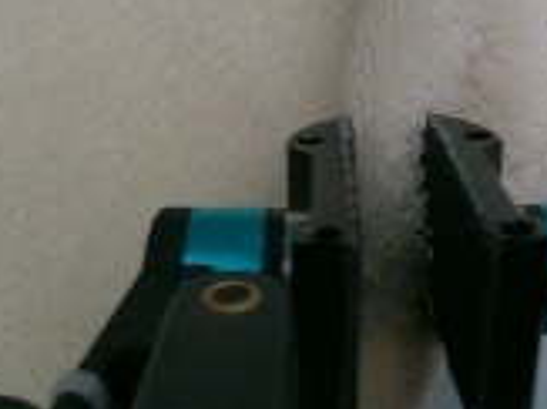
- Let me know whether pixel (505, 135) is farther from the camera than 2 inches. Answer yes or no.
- yes
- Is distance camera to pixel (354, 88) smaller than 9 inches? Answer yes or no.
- yes
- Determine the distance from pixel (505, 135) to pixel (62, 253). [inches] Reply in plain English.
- About 3 inches.
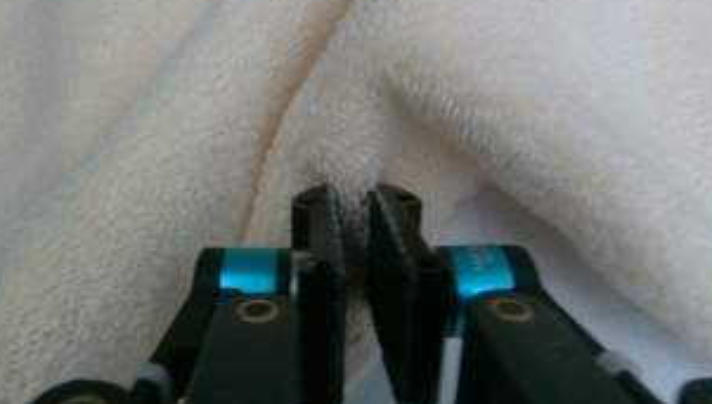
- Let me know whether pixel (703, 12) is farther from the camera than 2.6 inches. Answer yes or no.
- yes
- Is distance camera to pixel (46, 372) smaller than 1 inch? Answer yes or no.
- no
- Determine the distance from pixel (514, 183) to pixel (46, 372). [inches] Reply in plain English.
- About 4 inches.
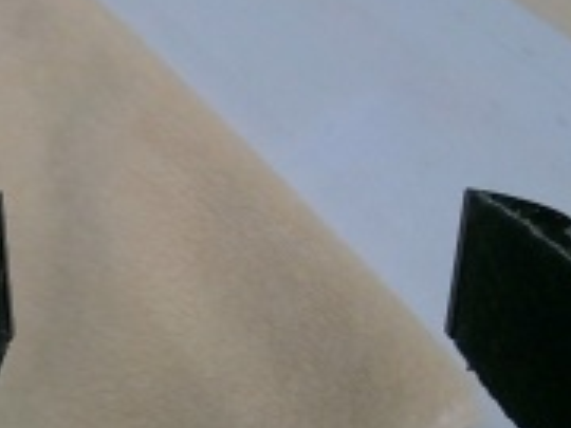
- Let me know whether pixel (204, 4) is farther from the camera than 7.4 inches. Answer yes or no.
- yes
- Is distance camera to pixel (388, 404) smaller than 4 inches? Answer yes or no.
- no
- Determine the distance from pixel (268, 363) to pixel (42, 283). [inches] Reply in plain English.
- About 3 inches.
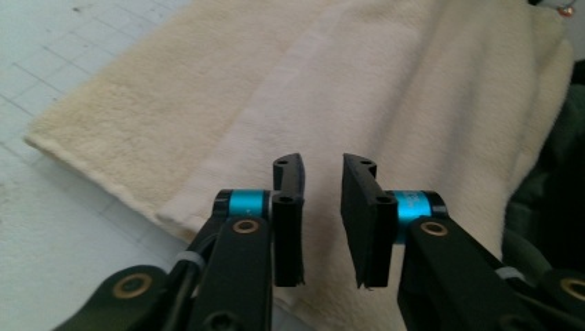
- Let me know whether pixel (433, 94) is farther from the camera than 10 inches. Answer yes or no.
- no
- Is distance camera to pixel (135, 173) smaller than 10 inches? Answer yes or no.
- yes
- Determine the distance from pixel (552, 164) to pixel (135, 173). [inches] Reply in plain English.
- About 12 inches.
